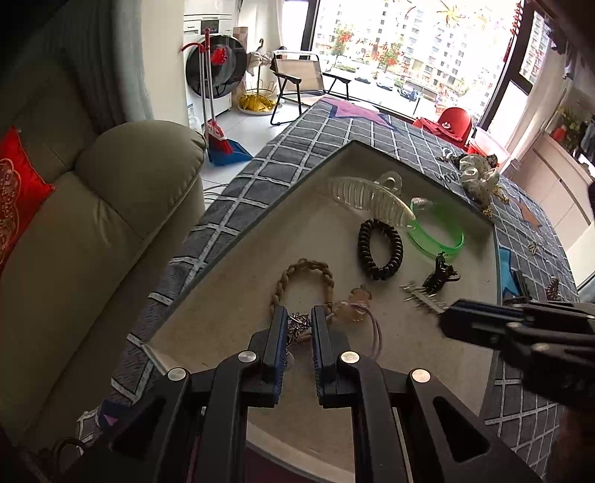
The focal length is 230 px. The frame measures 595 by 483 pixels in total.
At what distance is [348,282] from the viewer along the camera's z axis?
6.72 inches

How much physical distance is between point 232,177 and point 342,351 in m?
1.175

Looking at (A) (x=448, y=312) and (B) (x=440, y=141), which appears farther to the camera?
(B) (x=440, y=141)

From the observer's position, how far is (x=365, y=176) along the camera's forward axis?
0.837 ft

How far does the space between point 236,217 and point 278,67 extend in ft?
5.052

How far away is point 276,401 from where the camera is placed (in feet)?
0.219

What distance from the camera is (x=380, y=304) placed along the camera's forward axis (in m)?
0.163

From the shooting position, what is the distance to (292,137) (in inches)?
11.95

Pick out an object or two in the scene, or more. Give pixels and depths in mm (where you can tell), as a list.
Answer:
- green bangle (439, 234)
- green sofa (93, 230)
- black coil band (379, 253)
- small silver ornament (298, 321): 142 mm
- braided bracelet (298, 271)
- beige tray (238, 320): 143 mm

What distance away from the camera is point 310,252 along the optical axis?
0.182m

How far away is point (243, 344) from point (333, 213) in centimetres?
14.0

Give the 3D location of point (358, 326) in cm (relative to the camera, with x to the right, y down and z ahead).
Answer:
(4.1, 5.1, 15.1)

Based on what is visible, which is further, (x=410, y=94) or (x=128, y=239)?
(x=410, y=94)

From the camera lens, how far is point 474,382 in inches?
5.12

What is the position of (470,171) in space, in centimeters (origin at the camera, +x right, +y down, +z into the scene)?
(29.1, -14.1, 29.3)

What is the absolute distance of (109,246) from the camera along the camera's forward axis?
28.6 centimetres

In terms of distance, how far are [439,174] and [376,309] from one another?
0.292 metres

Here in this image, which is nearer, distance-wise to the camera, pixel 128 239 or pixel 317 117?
pixel 128 239
